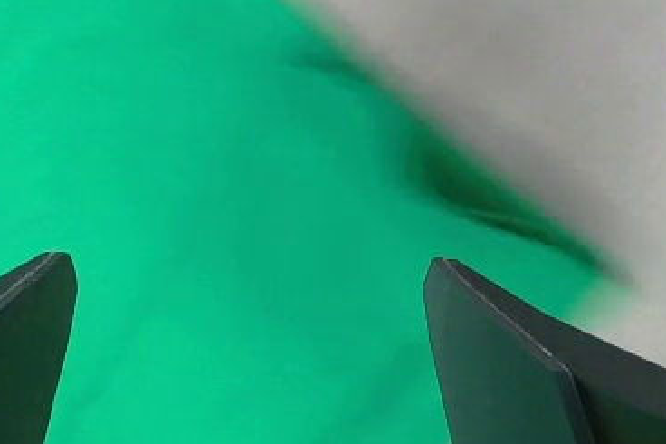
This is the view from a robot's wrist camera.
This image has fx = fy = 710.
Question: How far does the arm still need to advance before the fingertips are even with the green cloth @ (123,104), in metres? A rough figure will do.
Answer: 0.14 m

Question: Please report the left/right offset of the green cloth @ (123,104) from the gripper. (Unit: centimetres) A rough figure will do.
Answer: Left 5 cm

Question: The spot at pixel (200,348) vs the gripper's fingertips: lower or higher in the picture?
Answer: Lower

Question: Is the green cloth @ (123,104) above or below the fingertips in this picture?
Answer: Above

